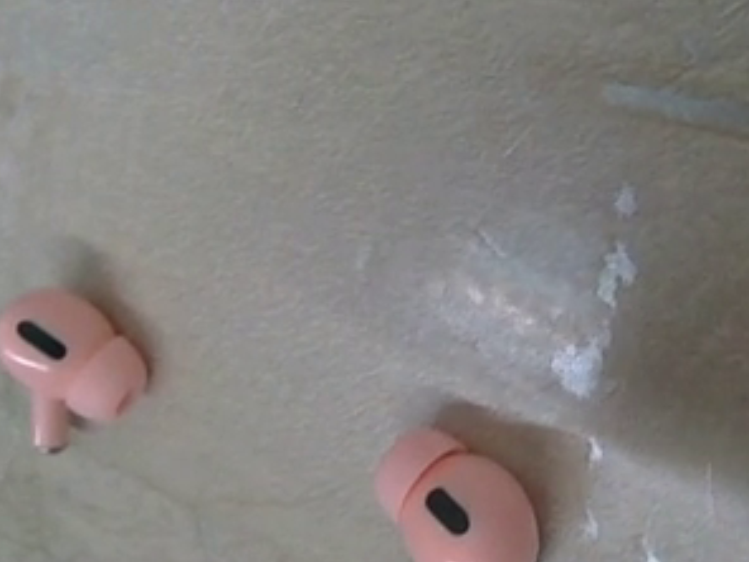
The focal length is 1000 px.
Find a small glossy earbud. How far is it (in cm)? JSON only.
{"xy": [466, 522], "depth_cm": 11.3}
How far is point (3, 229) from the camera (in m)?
0.162
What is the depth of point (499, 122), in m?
0.108
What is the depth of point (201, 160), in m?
0.133
